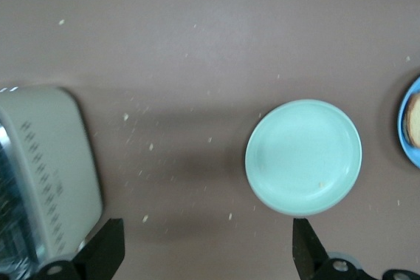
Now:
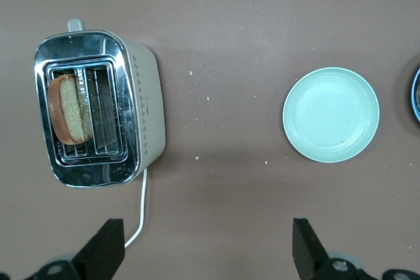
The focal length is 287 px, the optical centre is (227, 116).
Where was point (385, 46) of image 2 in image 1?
[365, 67]
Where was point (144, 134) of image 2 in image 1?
[55, 225]
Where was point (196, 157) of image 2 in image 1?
[144, 218]
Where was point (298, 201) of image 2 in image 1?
[272, 256]
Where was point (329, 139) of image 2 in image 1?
[304, 183]
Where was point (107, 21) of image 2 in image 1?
[5, 56]
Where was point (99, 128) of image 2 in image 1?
out of view
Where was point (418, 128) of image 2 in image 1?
[407, 162]
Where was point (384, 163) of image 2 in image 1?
[369, 204]
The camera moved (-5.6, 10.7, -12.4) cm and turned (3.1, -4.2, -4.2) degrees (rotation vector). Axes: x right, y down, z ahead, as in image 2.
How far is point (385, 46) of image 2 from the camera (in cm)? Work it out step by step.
In image 1: (365, 67)
Lens distortion: small
Without the rotation = (365, 67) rotated by (-3.1, 4.2, 4.2) degrees = (394, 93)
Shift in y = 93 - 46 = 47 px
Pixels from centre = 93 - 116 = -23 px
Depth = (focal length · move down - pixels from centre · move ahead) / shift = (287 · 10.7 - (-23) · (-12.4)) / 47 = (3070.9 - 285.2) / 47 = 2785.7 / 47 = 59.3 cm
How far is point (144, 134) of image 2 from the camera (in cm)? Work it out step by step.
In image 1: (55, 225)
Lens distortion: small
Without the rotation = (55, 225) rotated by (-3.1, 4.2, 4.2) degrees = (71, 226)
Shift in y = 226 - 134 = 92 px
Pixels from centre = 226 - 116 = 110 px
Depth = (focal length · move down - pixels from centre · move ahead) / shift = (287 · 10.7 - 110 · (-12.4)) / 92 = (3070.9 - (-1364)) / 92 = 4434.9 / 92 = 48.2 cm
